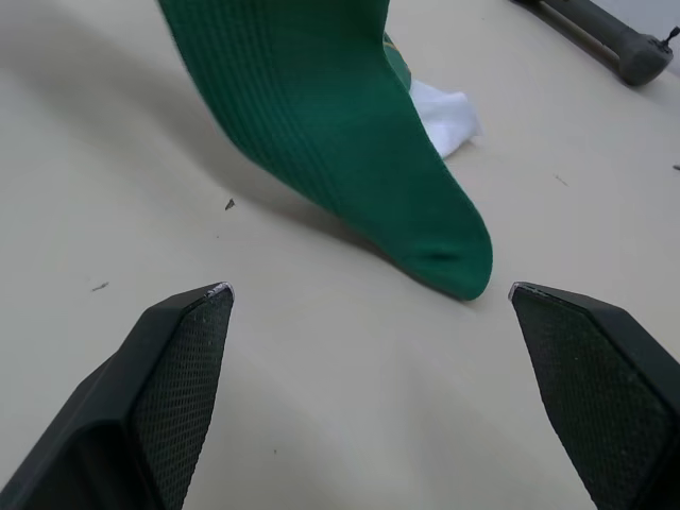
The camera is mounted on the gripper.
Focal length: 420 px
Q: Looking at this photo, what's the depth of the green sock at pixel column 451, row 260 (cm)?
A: 18.7 cm
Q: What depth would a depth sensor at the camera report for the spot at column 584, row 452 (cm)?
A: 7.5 cm
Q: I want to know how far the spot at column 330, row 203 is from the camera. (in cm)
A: 17.2 cm
